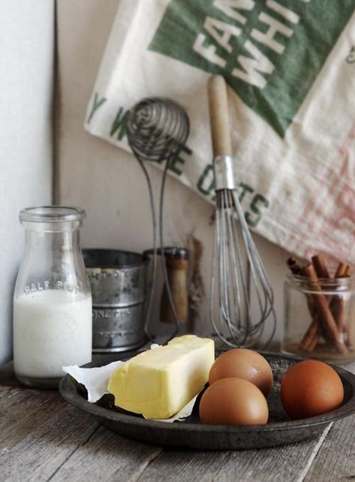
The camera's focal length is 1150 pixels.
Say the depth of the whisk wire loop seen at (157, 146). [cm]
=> Looks like 107.0 cm.
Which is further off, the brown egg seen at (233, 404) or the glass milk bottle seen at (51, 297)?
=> That's the glass milk bottle.
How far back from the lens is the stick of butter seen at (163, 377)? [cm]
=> The camera is 82.4 cm from the stick of butter seen at (163, 377).
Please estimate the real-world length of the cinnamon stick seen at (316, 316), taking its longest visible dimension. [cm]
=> Around 8.7 cm, longest side.
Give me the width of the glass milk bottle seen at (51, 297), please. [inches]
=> Roughly 2.5 in.
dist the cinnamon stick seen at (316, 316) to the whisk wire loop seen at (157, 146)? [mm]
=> They're about 215 mm apart.
